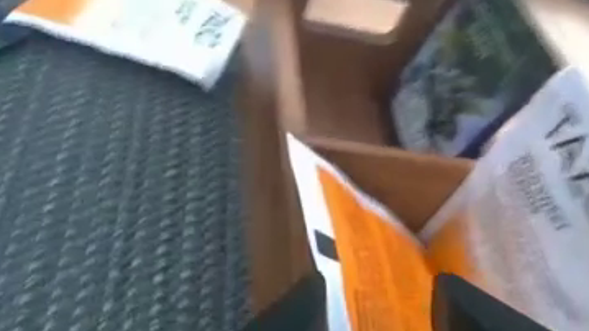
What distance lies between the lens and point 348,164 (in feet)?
0.538

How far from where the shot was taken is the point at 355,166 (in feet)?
0.541

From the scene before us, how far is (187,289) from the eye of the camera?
168mm

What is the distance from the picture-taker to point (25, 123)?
0.189 meters

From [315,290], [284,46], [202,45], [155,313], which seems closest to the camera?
[315,290]

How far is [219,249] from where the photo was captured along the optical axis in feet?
0.592

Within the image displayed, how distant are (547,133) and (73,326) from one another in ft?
0.479

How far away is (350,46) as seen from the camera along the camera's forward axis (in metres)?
0.221

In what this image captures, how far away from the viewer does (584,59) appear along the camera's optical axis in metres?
0.360

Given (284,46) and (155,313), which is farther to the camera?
(284,46)

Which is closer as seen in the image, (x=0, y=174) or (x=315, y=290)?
(x=315, y=290)

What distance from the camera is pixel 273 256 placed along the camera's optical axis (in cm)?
17.3

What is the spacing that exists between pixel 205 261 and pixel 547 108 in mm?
115

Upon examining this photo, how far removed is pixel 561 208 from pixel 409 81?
8.9 cm

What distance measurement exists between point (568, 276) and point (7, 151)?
0.176 metres

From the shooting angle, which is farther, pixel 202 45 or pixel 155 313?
pixel 202 45

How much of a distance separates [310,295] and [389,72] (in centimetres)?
16.1

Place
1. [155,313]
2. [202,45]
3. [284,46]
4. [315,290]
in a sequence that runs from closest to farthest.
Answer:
[315,290] < [155,313] < [284,46] < [202,45]

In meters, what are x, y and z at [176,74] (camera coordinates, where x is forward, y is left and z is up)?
(0.228, 0.048, 0.037)

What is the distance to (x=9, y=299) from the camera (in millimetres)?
150

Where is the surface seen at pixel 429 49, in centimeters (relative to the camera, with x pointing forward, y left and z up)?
(21.1, -5.2, 4.4)

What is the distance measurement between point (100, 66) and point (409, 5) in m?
0.123

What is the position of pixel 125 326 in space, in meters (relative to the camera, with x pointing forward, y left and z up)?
(0.154, 0.049, -0.047)
